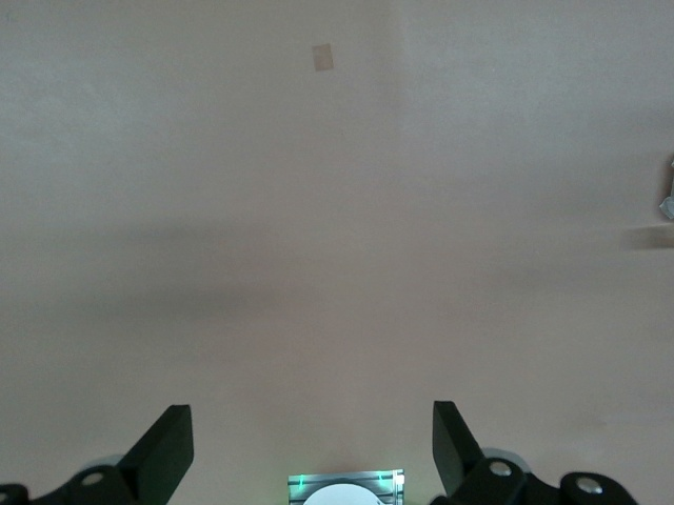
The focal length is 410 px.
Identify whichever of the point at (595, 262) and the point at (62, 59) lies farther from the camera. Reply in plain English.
Of the point at (595, 262) and the point at (62, 59), the one sitting further away is the point at (595, 262).

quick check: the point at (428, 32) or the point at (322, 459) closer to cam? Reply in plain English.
Between the point at (428, 32) and the point at (322, 459), the one more in the foreground is the point at (428, 32).

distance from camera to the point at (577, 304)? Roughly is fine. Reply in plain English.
Measured from the camera, the point at (577, 304) is 612 mm away.

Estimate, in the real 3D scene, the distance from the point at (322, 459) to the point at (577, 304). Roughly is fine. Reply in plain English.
As the crow flies, the point at (322, 459) to the point at (577, 304) is 470 mm.

